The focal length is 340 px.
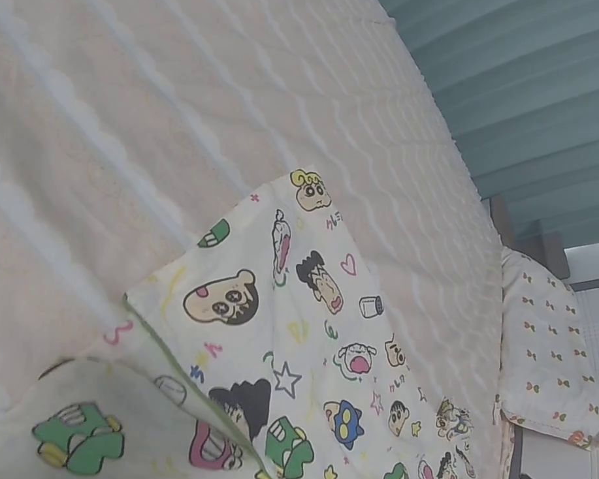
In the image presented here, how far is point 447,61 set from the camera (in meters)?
1.206

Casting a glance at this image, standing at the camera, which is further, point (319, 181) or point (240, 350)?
point (319, 181)

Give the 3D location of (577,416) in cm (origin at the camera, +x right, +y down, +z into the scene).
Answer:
(78.0, 44.4, 67.3)

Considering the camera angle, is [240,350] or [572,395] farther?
[572,395]

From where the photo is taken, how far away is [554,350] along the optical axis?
0.828 m

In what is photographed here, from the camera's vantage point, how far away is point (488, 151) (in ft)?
4.393

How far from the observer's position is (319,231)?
32.3 centimetres

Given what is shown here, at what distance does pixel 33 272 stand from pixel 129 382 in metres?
0.076

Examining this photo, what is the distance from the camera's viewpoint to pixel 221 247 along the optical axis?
23.2cm

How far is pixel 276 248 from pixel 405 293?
0.247 m

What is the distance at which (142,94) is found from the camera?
0.779 feet

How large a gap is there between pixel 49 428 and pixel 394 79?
82.1 cm

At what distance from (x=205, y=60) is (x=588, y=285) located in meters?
1.569

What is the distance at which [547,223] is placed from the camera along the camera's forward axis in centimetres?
143.6

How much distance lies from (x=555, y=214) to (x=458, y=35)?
91.9 centimetres

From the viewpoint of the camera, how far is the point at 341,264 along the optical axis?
33.5 cm

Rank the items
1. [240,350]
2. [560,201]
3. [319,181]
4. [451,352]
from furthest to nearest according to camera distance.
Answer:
[560,201], [451,352], [319,181], [240,350]

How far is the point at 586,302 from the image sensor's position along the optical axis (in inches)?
42.46

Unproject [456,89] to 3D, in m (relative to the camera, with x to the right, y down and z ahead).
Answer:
(0.600, -0.617, 1.256)

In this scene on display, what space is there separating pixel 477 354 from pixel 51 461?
2.451ft

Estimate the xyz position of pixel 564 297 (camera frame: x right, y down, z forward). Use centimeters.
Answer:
(96.1, 16.2, 101.8)

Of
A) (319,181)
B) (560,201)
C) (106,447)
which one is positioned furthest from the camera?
(560,201)

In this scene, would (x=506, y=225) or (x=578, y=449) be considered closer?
(x=578, y=449)
